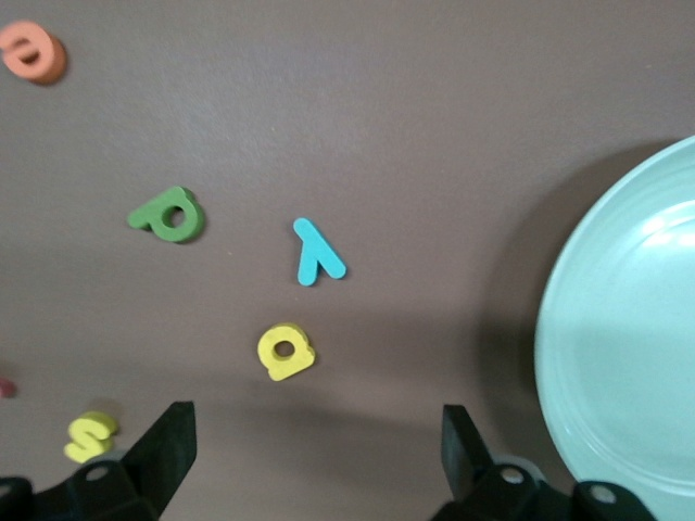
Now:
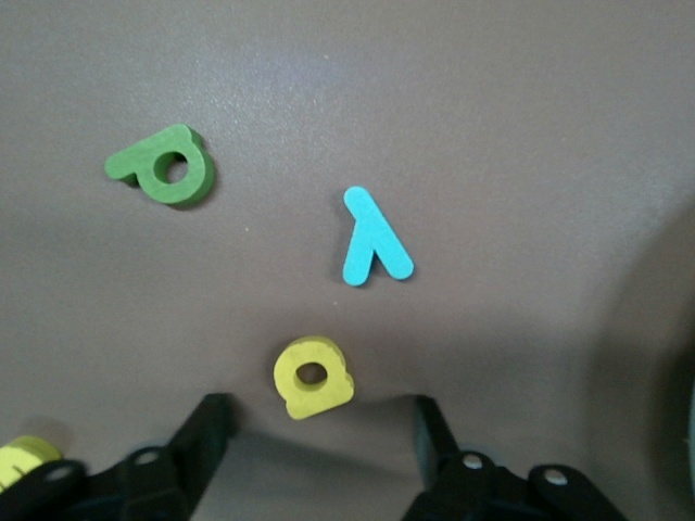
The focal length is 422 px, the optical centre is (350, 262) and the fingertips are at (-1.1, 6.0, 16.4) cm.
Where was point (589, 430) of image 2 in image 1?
[480, 372]
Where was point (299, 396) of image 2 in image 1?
[277, 365]
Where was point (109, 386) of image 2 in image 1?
[145, 372]
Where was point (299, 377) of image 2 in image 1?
[276, 352]
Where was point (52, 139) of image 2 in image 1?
[88, 203]
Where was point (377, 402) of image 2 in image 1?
[332, 363]
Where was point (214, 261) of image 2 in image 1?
[209, 277]
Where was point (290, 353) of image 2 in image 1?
[268, 336]
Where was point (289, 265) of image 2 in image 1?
[261, 275]
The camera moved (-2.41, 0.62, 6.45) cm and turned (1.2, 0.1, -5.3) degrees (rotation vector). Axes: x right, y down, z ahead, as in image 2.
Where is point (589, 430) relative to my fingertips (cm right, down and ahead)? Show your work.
Match in image 1: (480, 372)
Lens distortion: small
With the camera's turn undone = (480, 372) rotated by (-1.2, -0.1, 5.3) degrees = (469, 393)
Disparity in x = 469 - 589 = -120 px
Pixels from centre = 469 - 350 = 119 px
Depth = (focal length * move right - pixels from centre * move ahead) / disparity = (422 * (-2.41) - 119 * 6.45) / (-120) = (-1017.02 - 767.55) / (-120) = -1784.57 / (-120) = 14.9 cm
Right of the camera = (x - centre x) * depth / focal length = (589 - 350) * 14.9 / 422 = 8.4 cm
Down from the camera = (y - centre y) * depth / focal length = (430 - 262) * 14.9 / 422 = 5.9 cm
Offset = (right, down, depth) - fingertips = (8.4, 5.9, 14.9) - (-1.1, 6.0, 16.4) = (9.5, -0.1, -1.5) cm
Would closing now pinch that exact spot? no
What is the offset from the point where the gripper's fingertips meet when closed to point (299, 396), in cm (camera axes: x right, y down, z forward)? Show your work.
Match in image 1: (277, 365)
Lens distortion: small
With the camera's turn undone = (277, 365) rotated by (-1.2, -0.1, 5.3) degrees = (266, 367)
Disparity in x = 266 - 299 = -33 px
Pixels from centre = 266 - 350 = -84 px
Depth = (focal length * move right - pixels from centre * move ahead) / disparity = (422 * (-2.41) - (-84) * 6.45) / (-33) = (-1017.02 - (-541.8)) / (-33) = -475.22 / (-33) = 14.4 cm
Right of the camera = (x - centre x) * depth / focal length = (299 - 350) * 14.4 / 422 = -1.7 cm
Down from the camera = (y - centre y) * depth / focal length = (396 - 262) * 14.4 / 422 = 4.6 cm
Offset = (right, down, depth) - fingertips = (-1.7, 4.6, 14.4) - (-1.1, 6.0, 16.4) = (-0.6, -1.4, -2.0) cm
Would closing now pinch that exact spot? maybe
